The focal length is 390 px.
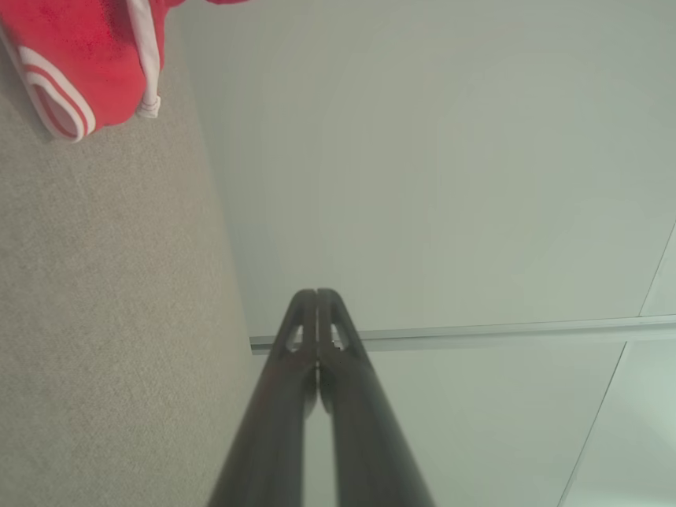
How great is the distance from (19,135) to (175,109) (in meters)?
0.172

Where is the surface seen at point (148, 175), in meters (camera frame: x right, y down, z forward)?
(-0.134, -0.055, 0.266)

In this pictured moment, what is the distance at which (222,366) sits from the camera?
402 millimetres

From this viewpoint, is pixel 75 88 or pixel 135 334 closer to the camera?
pixel 75 88

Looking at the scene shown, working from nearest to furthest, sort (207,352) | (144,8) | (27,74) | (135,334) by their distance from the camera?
(27,74) → (144,8) → (135,334) → (207,352)

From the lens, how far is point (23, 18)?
14.9 centimetres

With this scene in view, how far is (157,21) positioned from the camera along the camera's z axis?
20.5cm

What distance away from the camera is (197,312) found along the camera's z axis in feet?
1.122

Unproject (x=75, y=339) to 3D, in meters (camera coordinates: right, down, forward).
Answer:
(-0.133, 0.044, 0.190)

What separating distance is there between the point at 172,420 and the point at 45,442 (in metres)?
0.123

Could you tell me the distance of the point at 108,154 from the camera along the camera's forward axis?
22.1cm

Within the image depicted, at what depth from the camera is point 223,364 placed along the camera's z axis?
16.05 inches

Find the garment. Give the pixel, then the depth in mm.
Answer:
(79,43), 173 mm

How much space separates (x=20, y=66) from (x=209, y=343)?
0.274m

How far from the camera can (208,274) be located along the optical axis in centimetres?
38.3

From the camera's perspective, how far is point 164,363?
276mm

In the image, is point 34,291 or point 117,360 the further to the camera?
point 117,360

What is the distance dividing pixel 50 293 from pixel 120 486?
0.130 metres
